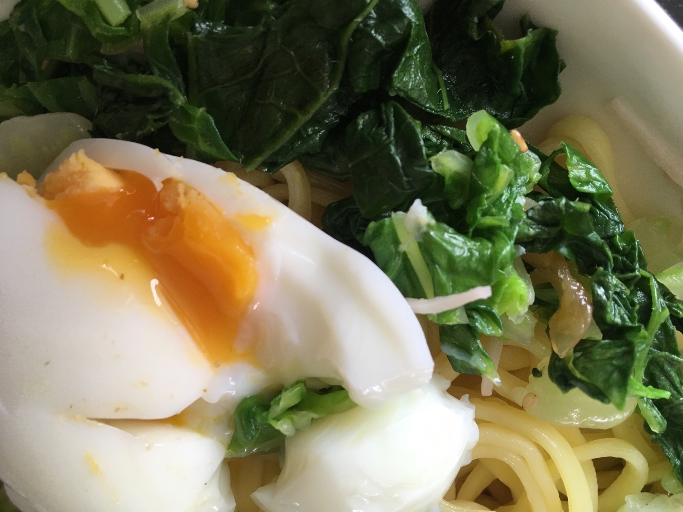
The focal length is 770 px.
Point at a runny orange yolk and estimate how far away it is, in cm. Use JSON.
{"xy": [164, 243], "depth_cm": 9.2}
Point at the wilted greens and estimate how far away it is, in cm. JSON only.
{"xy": [282, 415], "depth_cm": 9.8}
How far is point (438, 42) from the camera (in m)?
0.109
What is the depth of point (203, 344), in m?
0.094
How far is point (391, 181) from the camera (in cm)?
10.0
